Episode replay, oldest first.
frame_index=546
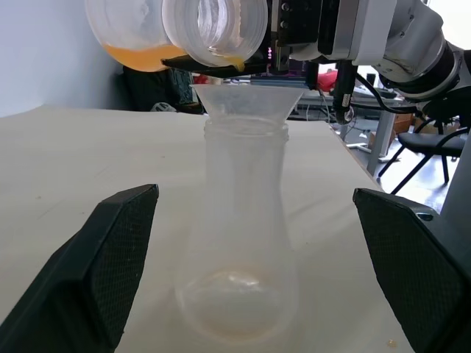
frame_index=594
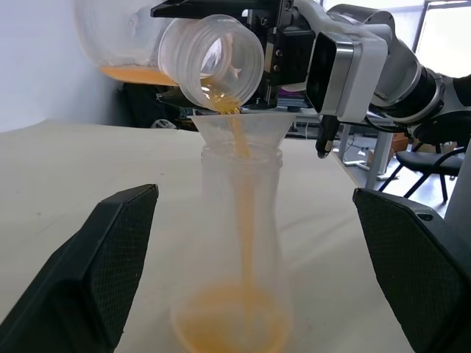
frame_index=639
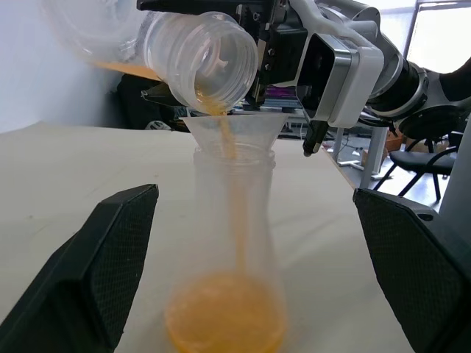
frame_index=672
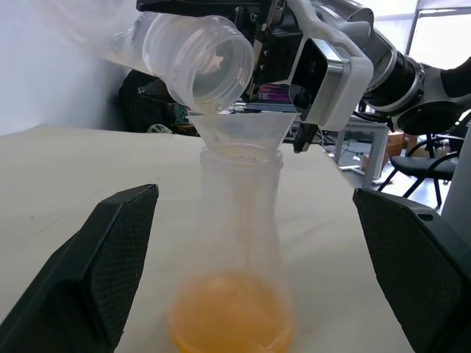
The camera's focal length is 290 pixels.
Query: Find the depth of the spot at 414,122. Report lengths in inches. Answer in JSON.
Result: {"estimate_in": 13.0}
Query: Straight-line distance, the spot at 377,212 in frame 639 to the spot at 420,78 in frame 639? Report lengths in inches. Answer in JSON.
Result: {"estimate_in": 11.3}
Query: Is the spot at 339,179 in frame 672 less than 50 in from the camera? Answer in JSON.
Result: {"estimate": true}
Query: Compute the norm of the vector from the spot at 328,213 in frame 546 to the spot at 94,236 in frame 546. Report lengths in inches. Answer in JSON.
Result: {"estimate_in": 12.9}
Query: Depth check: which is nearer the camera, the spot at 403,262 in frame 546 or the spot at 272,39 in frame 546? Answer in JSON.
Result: {"estimate": "spot at 403,262 in frame 546"}
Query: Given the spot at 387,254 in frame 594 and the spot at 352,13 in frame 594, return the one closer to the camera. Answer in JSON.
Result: {"estimate": "spot at 387,254 in frame 594"}
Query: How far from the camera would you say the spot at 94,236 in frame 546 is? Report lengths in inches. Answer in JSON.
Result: {"estimate_in": 2.5}
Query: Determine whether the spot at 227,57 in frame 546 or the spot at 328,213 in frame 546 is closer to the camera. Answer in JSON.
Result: {"estimate": "spot at 227,57 in frame 546"}
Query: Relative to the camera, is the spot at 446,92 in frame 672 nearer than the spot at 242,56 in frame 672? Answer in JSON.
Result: {"estimate": false}
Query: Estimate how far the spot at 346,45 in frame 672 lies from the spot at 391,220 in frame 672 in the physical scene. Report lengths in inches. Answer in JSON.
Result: {"estimate_in": 3.9}
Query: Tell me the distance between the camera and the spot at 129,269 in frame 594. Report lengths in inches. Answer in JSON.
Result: {"estimate_in": 3.0}
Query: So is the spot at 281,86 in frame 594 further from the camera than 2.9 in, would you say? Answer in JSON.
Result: {"estimate": true}
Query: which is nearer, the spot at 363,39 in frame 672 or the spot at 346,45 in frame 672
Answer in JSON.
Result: {"estimate": "spot at 346,45 in frame 672"}
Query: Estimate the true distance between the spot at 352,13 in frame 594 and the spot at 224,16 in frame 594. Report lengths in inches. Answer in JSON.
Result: {"estimate_in": 4.9}
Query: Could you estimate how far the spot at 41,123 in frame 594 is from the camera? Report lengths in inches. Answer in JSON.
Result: {"estimate_in": 32.3}
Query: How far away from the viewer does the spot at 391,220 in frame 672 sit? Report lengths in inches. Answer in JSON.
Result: {"estimate_in": 3.2}
